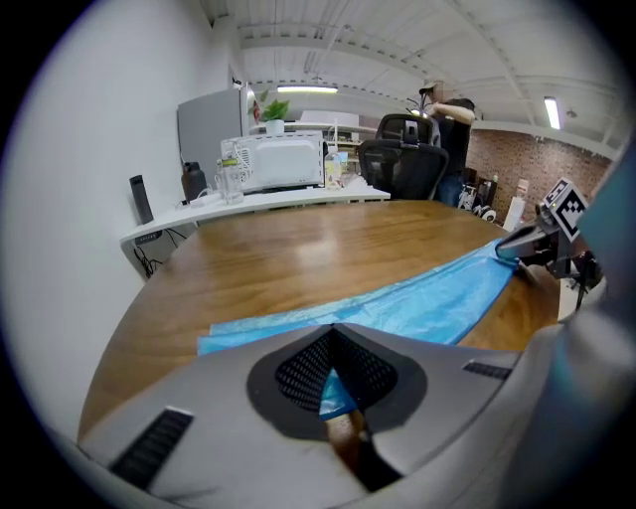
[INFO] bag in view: Yep.
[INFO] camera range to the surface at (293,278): 19.3 centimetres.
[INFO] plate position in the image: No plate in view.
